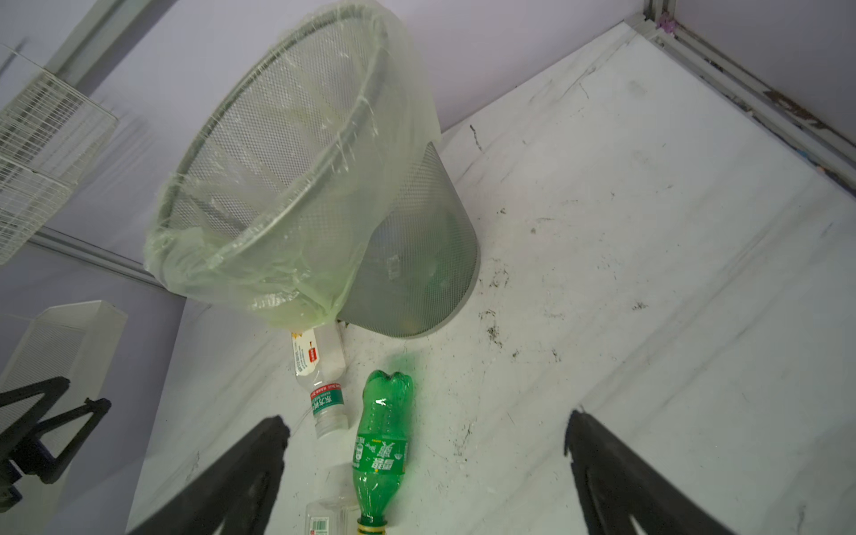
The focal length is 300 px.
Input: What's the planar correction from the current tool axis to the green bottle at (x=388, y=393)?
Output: 44 millimetres to the left; 201 millimetres down.
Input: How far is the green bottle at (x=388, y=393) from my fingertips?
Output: 280 millimetres.
